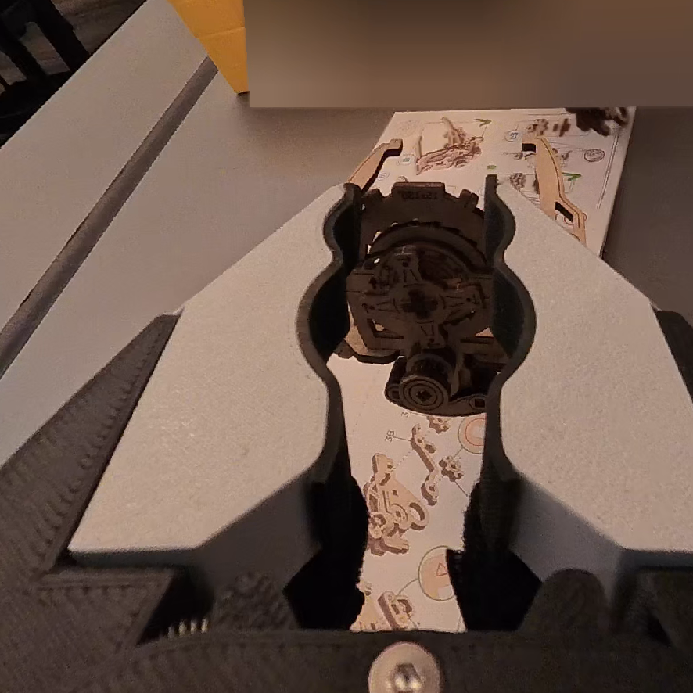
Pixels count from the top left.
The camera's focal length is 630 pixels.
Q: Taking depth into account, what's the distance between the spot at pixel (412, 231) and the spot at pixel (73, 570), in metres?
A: 0.092
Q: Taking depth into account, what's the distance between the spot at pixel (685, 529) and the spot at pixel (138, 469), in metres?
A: 0.060
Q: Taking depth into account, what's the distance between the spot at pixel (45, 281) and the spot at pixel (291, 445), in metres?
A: 0.352
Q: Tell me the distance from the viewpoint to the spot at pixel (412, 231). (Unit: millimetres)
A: 138
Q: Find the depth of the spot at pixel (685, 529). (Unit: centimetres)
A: 6.5
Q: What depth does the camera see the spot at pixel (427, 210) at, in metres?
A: 0.138
